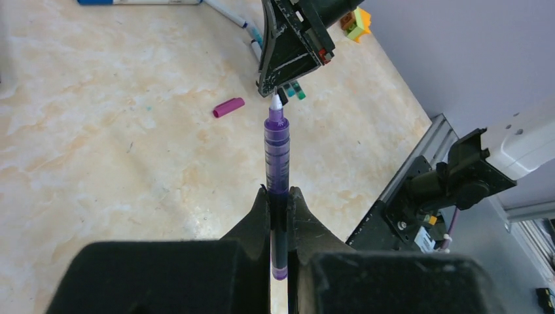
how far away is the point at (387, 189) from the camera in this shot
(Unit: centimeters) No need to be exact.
~46 centimeters

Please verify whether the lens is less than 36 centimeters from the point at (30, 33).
Yes

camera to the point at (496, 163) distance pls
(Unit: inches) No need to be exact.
~14 inches

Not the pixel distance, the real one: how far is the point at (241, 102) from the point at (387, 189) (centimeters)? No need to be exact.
~28 centimeters

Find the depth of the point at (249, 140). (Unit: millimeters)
~343 millimeters

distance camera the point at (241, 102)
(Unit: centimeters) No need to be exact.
~35 centimeters

